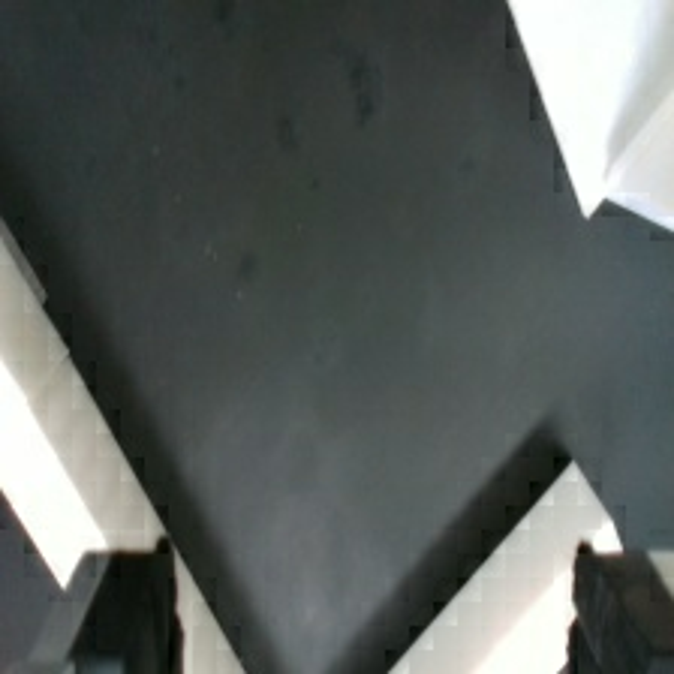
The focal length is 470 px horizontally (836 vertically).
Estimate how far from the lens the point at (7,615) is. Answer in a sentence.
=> Seen from the camera, the point at (7,615) lies at a depth of 21.0 cm.
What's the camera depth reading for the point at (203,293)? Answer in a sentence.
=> The point at (203,293) has a depth from the camera of 19.1 cm.
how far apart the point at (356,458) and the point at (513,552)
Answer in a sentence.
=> Taking depth into account, the point at (356,458) and the point at (513,552) are 7.2 cm apart.
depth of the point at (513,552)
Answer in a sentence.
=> The distance from the camera to the point at (513,552) is 20.7 cm.
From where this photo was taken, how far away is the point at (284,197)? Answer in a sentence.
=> The image puts the point at (284,197) at a depth of 18.6 cm.
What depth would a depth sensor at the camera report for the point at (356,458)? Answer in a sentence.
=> In camera coordinates, the point at (356,458) has a depth of 20.6 cm.
